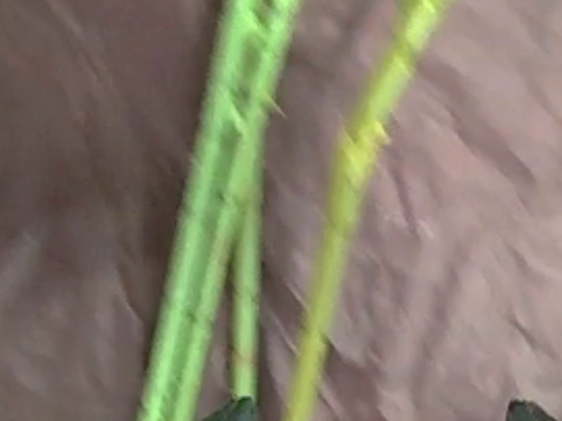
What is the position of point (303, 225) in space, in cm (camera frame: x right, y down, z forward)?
(0.6, 0.4, 19.0)

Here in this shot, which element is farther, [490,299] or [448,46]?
[490,299]

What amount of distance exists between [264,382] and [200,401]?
0.054 feet

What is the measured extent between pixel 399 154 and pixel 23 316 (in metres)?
0.091

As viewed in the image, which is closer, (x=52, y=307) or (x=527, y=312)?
(x=52, y=307)

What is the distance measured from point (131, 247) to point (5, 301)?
0.029 metres

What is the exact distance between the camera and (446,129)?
0.188m

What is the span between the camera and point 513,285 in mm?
205

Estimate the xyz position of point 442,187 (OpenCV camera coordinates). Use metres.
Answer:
(0.039, -0.005, 0.193)

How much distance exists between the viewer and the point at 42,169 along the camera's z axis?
0.575ft

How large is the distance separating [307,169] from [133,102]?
39mm

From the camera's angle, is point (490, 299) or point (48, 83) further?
point (490, 299)

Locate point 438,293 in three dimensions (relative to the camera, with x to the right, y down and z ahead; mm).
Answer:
(40, 21, 202)

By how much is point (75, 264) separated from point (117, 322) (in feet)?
0.054

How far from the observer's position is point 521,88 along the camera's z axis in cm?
18.8

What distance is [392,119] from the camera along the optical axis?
7.29 inches

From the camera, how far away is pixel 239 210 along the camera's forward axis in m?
0.183

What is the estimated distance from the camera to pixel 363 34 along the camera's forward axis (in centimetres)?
17.7

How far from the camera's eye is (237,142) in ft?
0.567

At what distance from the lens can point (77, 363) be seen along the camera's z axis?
19.1 centimetres

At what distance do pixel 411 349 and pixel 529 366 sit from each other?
0.036 metres
